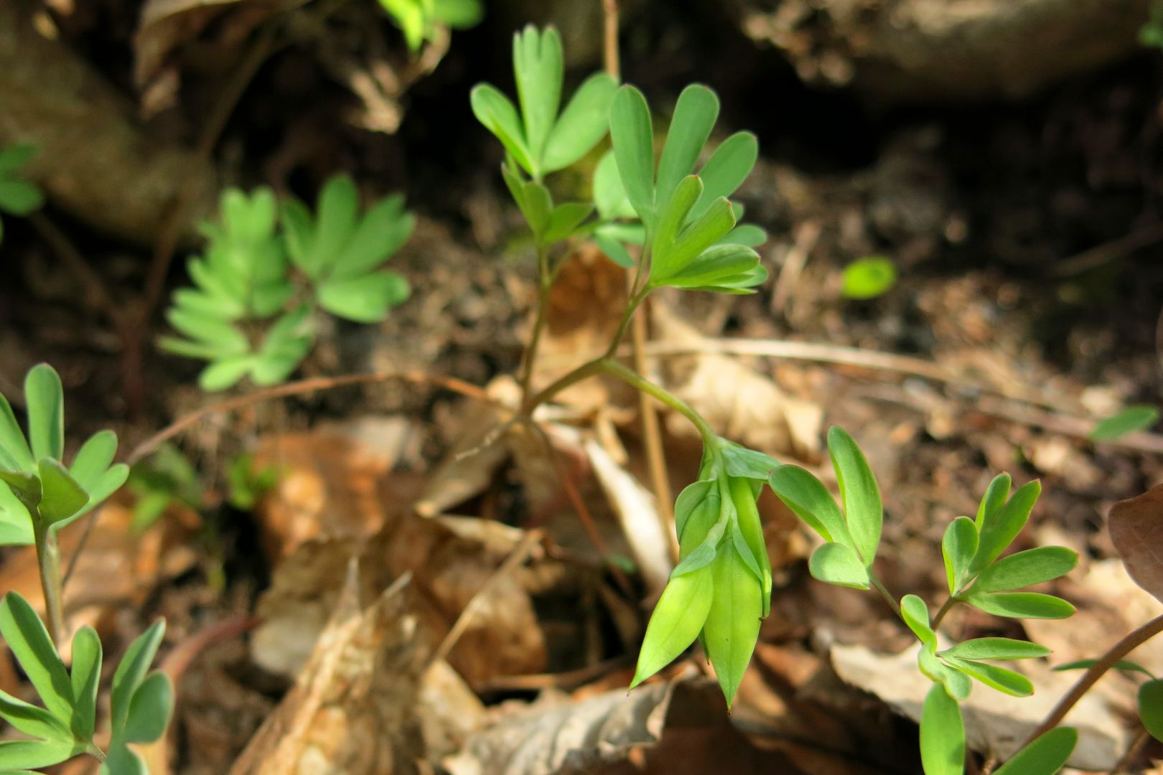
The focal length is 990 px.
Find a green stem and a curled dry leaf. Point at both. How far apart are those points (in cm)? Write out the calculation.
Green stem: pixel (628, 379), depth ≈ 9.6 cm
Curled dry leaf: pixel (435, 585), depth ≈ 13.3 cm
Difference across the image ≈ 3.7 cm
Depth difference = 13.3 − 9.6 = 3.7 cm
Total distance = √(difference across the image² + depth difference²) = √(3.7² + 3.7²) = 5.2 cm
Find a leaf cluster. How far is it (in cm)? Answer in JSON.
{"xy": [714, 570], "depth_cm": 8.6}
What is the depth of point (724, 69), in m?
0.195
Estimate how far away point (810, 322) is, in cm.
17.8
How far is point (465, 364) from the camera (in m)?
0.170
